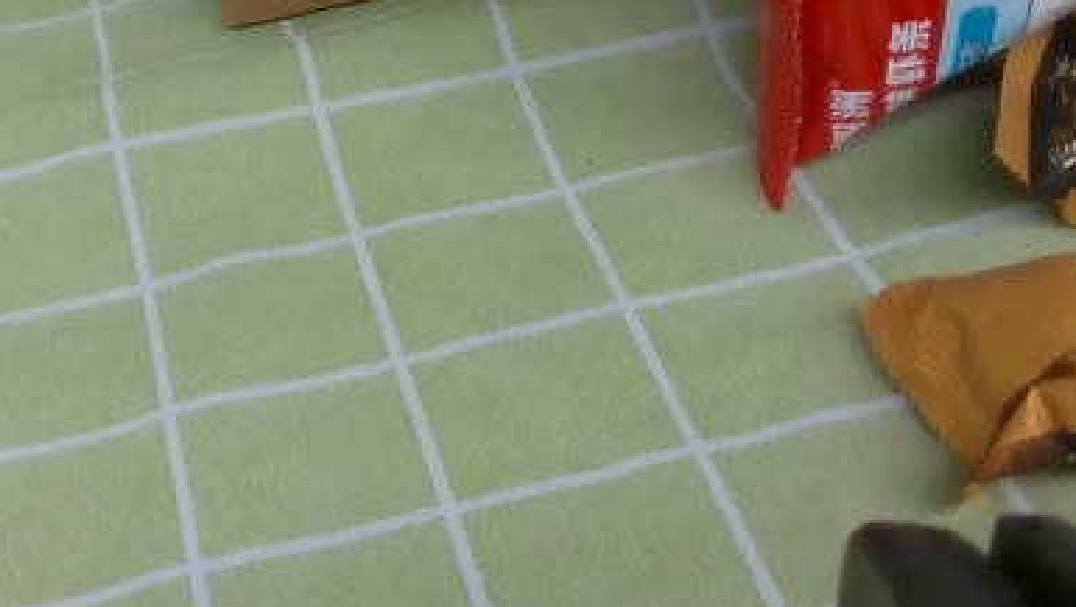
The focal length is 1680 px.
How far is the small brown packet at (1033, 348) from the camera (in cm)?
29.5
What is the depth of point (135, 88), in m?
0.422
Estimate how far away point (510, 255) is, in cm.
36.4
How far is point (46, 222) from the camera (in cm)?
39.2
